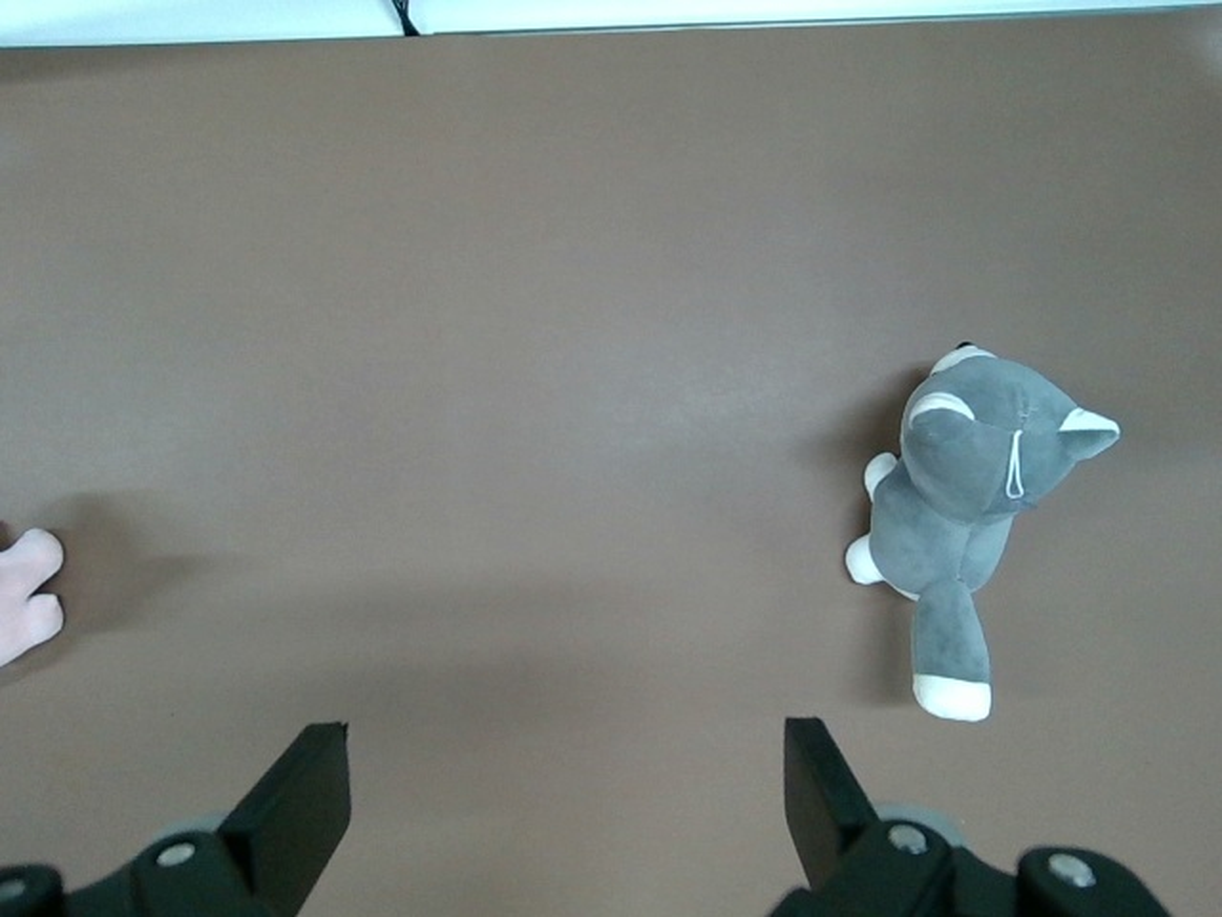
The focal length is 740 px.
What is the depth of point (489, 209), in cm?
63.5
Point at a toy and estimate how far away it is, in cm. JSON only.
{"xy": [31, 619], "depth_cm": 59.9}
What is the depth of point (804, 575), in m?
0.635
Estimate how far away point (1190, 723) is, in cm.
63.6
